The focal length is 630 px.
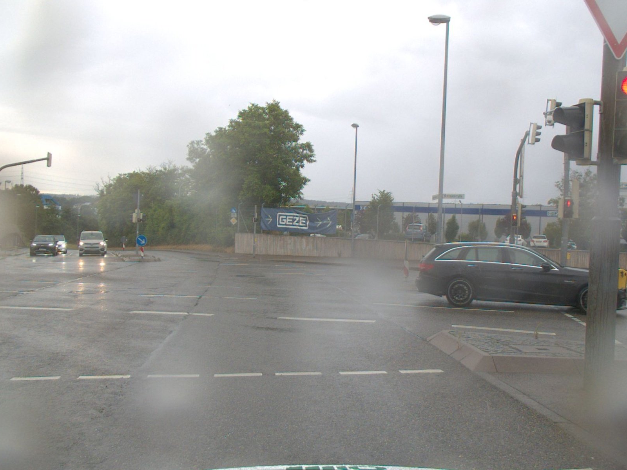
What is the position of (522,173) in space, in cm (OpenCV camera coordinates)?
(1030, -288, 3127)

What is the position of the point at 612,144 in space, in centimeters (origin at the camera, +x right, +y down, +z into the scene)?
(299, -86, 638)

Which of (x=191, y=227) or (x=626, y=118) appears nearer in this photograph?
(x=626, y=118)

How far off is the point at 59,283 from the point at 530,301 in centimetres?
1384

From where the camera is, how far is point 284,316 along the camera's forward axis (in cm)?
1184

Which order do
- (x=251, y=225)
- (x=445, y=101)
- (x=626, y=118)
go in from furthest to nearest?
(x=251, y=225), (x=445, y=101), (x=626, y=118)

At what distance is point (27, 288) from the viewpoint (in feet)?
59.5

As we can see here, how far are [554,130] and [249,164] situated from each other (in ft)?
143

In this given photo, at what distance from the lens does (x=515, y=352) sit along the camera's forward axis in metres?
7.67

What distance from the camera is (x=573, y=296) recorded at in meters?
14.1

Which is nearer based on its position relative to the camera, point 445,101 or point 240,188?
point 445,101

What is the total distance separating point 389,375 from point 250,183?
41.5 meters

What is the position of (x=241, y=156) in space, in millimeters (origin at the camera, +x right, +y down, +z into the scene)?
(-5635, -5889, 49508)

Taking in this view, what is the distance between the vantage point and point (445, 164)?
20.0 meters

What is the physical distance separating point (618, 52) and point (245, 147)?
44038 mm

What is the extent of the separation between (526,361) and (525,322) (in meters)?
4.67

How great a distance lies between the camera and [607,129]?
20.9ft

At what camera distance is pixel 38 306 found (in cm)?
1323

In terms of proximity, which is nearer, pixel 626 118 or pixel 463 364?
pixel 626 118

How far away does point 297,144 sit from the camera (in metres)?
51.2

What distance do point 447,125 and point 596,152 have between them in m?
13.6

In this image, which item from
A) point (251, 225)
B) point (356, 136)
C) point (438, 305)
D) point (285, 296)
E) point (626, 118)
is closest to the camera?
point (626, 118)

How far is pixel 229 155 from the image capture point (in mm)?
52392
